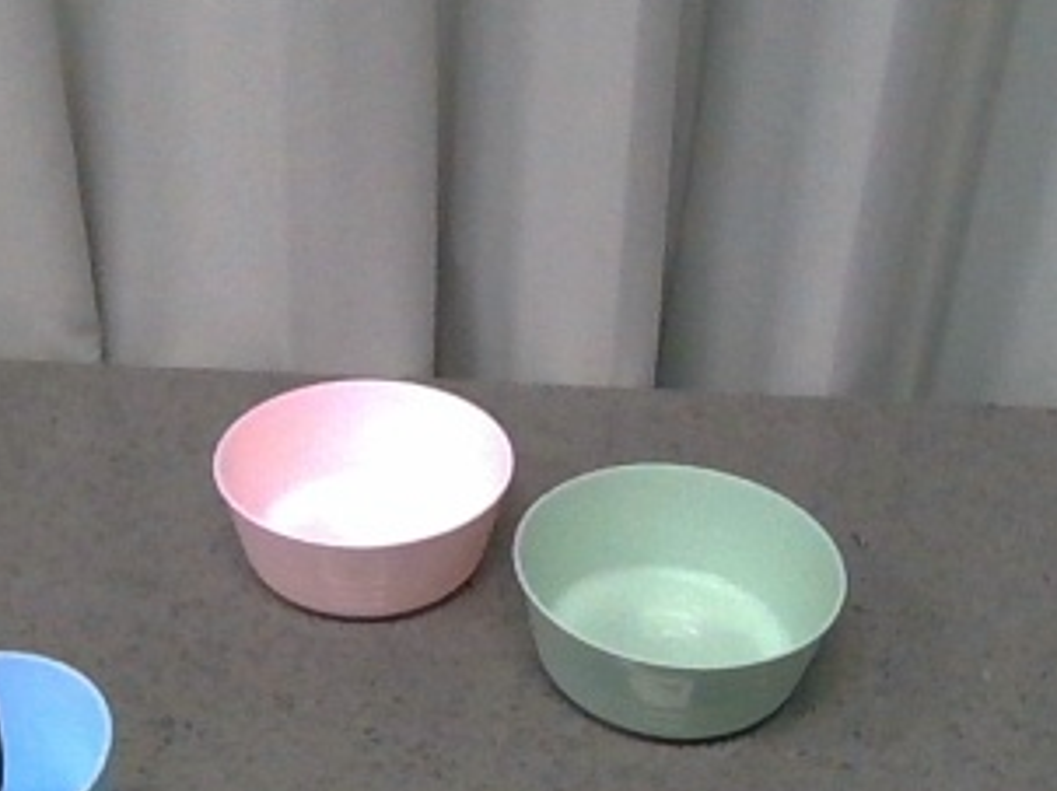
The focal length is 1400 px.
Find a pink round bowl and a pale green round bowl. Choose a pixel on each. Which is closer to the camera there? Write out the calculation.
Pink round bowl: pixel (362, 488), depth ≈ 61.2 cm
Pale green round bowl: pixel (687, 589), depth ≈ 55.3 cm
Depths: 55.3 < 61.2
Closer: pale green round bowl
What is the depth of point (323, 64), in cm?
61.9
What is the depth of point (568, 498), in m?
0.54
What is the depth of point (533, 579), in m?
0.52
